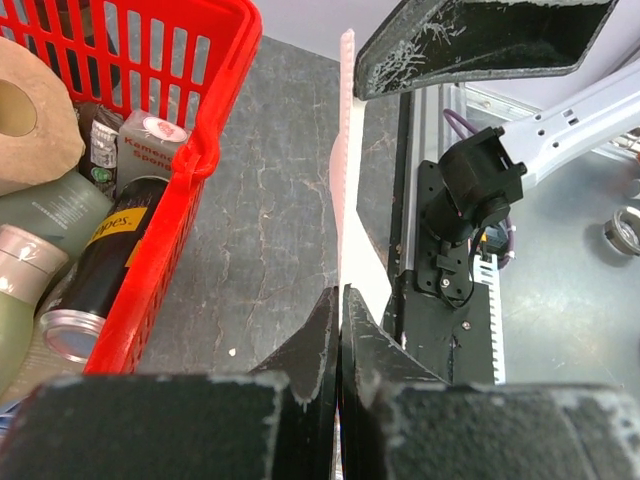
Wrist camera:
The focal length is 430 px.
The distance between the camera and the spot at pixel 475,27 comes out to 12.2cm.
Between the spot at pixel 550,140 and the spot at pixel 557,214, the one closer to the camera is the spot at pixel 550,140.
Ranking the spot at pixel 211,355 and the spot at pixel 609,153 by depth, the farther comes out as the spot at pixel 609,153.
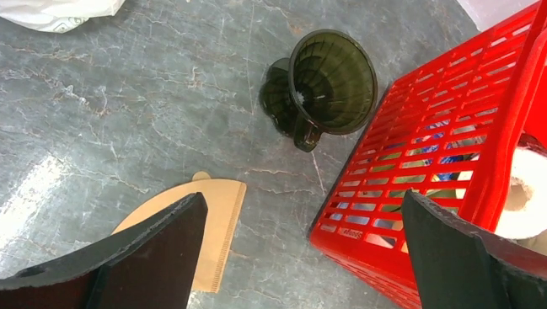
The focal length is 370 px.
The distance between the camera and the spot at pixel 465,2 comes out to 57.8cm.
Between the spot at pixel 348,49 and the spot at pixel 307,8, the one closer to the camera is the spot at pixel 348,49.
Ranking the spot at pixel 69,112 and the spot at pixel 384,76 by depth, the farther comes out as the spot at pixel 384,76.
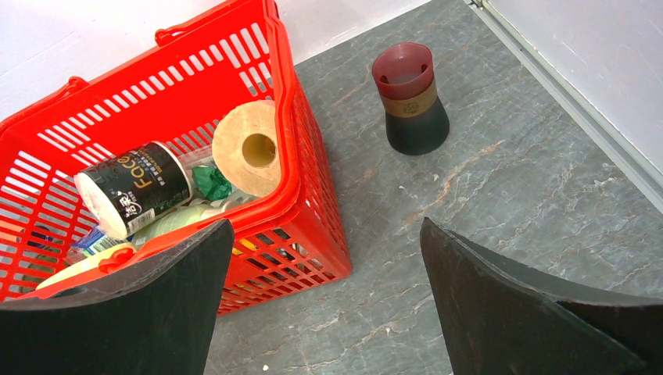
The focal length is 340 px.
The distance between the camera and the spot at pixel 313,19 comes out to 66.1cm.
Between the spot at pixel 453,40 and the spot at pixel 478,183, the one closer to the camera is the spot at pixel 478,183.
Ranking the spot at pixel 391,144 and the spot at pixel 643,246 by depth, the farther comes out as the spot at pixel 391,144.
